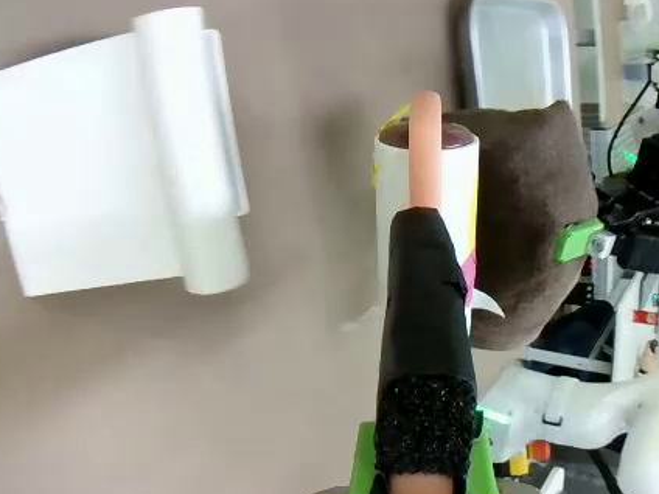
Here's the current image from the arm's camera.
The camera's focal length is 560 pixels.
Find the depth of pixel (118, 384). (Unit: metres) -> ~0.285 metres
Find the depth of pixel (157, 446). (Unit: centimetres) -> ~30.6 centimetres
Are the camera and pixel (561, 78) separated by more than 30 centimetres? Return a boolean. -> true
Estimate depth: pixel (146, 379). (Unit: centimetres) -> ~29.9 centimetres
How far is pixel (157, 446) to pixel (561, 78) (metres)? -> ~0.690 metres
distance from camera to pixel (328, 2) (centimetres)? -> ~38.2 centimetres
